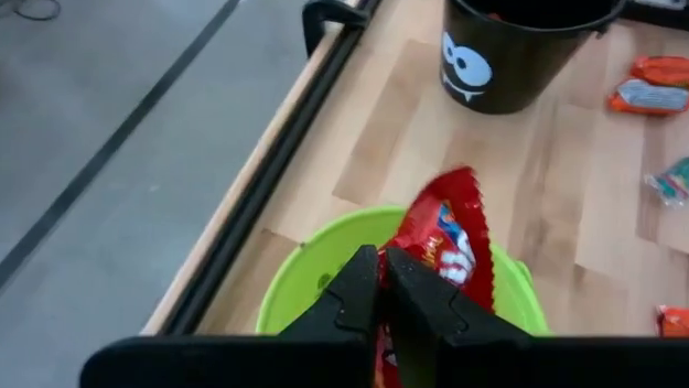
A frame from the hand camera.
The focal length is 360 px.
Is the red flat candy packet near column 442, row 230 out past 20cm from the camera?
No.
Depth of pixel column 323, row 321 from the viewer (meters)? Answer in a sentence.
The estimated depth of pixel column 323, row 321 from the camera is 0.062m.
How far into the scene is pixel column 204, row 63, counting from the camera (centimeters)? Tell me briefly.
Pixel column 204, row 63 is at a depth of 161.2cm.
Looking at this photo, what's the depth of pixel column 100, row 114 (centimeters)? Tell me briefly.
The camera is separated from pixel column 100, row 114 by 151.5cm.
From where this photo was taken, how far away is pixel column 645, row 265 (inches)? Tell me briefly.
The camera is separated from pixel column 645, row 265 by 11.5in.
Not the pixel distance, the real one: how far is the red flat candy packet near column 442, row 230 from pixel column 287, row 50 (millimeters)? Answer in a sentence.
The Euclidean distance from the red flat candy packet near column 442, row 230 to pixel column 287, row 50 measures 1665mm.
